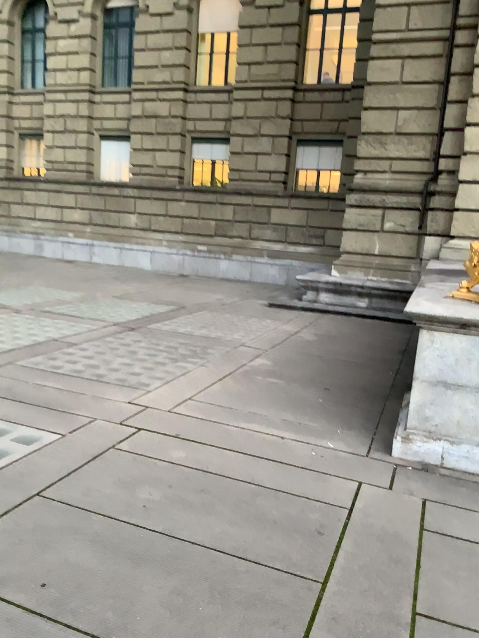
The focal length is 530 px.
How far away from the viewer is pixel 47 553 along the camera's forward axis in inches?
99.3

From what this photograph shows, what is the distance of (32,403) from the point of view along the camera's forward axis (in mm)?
4422

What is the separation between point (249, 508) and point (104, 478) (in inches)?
36.3

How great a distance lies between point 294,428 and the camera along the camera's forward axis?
4.41 m

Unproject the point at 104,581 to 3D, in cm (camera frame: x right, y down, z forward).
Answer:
(-60, 121, 237)

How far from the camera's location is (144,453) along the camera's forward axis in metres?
3.69

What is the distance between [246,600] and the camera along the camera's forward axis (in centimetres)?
230

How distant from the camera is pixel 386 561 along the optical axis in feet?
8.77

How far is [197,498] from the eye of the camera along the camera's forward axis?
10.3ft

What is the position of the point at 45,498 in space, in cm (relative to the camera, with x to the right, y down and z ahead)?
(-110, 106, 300)

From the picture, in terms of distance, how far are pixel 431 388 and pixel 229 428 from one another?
160 centimetres

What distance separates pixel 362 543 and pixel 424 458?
1290mm

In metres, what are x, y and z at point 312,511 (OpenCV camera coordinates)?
(0.43, 1.17, 3.11)

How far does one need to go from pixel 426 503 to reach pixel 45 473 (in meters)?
2.39

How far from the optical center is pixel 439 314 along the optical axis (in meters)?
3.83

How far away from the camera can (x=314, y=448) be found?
4.02 meters
